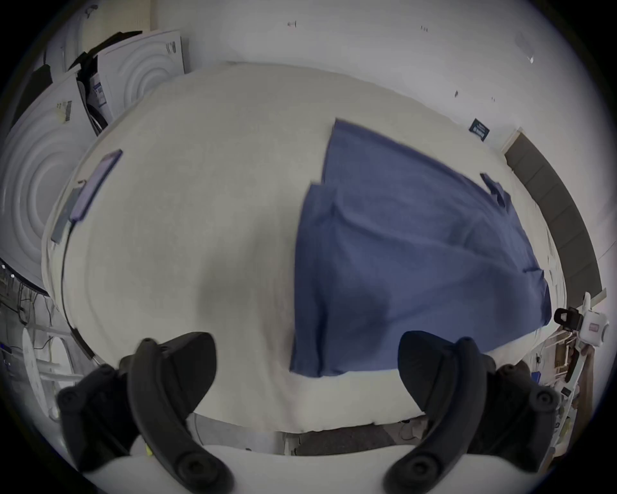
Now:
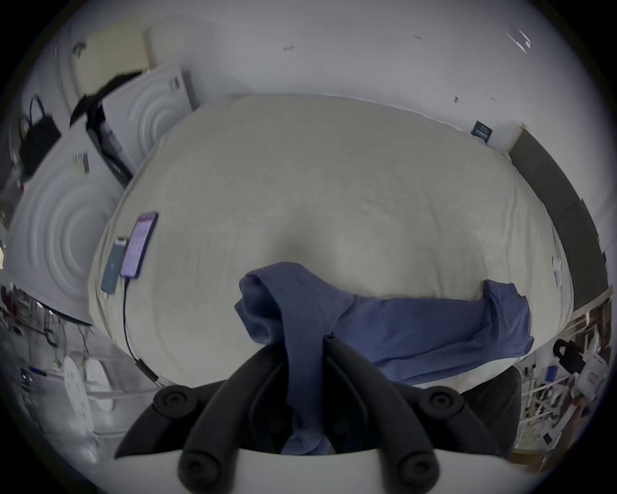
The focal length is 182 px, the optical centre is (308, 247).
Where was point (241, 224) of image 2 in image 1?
[219, 153]
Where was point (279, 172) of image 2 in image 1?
[273, 114]
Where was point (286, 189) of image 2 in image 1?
[281, 127]
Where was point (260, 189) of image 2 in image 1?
[248, 125]
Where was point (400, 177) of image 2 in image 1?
[404, 143]
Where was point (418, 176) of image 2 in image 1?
[421, 147]
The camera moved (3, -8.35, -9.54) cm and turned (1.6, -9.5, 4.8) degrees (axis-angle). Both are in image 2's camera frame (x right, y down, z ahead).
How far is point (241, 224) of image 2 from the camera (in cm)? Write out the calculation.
In image 1: (219, 153)
Lens distortion: too large to triangulate
Estimated depth ≈ 36.6 cm
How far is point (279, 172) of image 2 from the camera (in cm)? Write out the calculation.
In image 1: (273, 114)
Lens distortion: too large to triangulate
Estimated depth ≈ 43.8 cm
